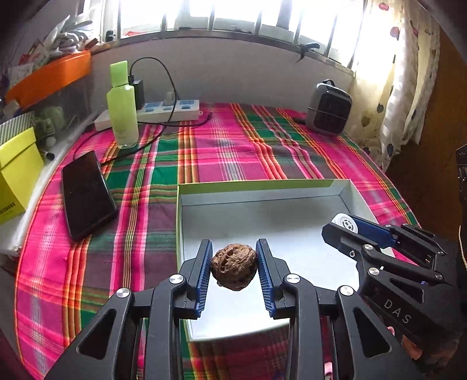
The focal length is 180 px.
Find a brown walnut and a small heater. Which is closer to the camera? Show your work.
Brown walnut: at (234, 267), depth ≈ 9.4 cm
Small heater: at (330, 110), depth ≈ 35.6 cm
Depths: 9.4 < 35.6
Closer to the camera: brown walnut
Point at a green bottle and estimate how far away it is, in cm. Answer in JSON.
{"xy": [123, 108], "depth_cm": 22.1}
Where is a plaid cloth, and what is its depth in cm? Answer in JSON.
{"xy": [233, 152], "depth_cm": 29.1}
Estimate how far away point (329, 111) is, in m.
0.360
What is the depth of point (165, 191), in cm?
21.6
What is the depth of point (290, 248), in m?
0.186
